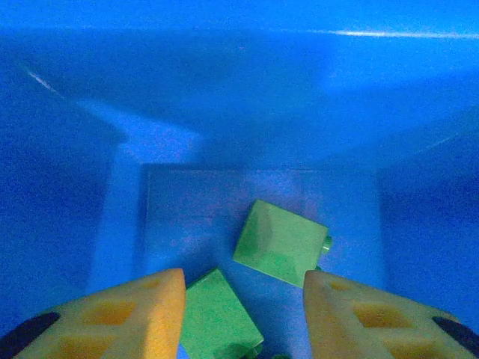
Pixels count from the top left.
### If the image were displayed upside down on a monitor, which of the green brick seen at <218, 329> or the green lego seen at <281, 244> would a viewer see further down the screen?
The green lego.

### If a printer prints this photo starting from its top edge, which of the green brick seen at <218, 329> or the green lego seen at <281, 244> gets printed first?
The green lego.

